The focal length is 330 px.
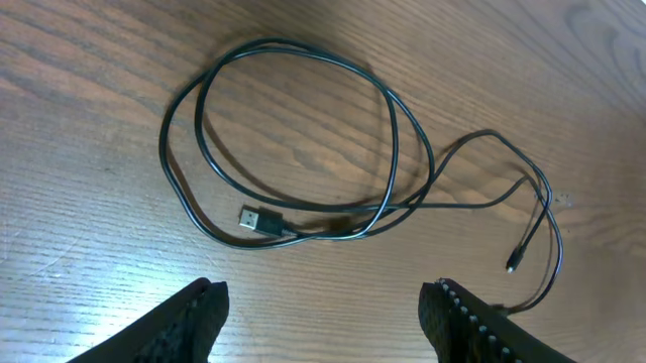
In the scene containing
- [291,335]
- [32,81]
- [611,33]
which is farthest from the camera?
[611,33]

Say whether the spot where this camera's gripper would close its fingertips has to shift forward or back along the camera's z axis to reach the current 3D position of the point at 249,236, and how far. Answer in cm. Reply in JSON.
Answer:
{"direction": "forward", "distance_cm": 15.6}

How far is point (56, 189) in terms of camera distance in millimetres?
197

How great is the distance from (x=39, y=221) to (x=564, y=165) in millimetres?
529

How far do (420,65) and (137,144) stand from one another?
0.244 m

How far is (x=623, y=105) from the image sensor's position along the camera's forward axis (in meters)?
0.462

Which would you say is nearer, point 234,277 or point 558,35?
point 234,277

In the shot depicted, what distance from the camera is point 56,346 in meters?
0.205

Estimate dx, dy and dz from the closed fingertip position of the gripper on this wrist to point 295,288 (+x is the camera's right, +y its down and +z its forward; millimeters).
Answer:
(-24, 55, 176)

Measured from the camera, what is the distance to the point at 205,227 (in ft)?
0.772

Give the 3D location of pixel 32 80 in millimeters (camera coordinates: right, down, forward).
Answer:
(-169, -59, 187)

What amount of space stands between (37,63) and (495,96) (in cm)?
38.5

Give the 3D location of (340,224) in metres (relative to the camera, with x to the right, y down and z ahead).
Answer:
(0.013, 0.037, 0.284)

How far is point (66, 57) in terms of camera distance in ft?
0.631

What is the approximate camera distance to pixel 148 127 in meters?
0.215

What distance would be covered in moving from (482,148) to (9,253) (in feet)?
1.297

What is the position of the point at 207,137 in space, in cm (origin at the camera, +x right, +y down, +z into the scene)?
(-8.3, -3.1, 23.1)

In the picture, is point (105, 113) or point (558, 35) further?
point (558, 35)

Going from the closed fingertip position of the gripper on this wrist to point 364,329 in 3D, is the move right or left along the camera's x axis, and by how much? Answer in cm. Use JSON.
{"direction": "right", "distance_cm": 3.8}

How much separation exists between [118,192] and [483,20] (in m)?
0.362

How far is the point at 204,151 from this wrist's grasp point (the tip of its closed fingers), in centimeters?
16.3

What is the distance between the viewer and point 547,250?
1.369 ft

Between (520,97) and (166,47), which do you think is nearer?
(166,47)

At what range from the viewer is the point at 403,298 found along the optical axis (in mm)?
322

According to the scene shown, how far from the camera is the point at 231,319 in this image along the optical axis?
0.251m

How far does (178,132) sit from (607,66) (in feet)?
1.763

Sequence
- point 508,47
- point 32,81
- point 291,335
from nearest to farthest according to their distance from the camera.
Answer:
point 32,81
point 291,335
point 508,47
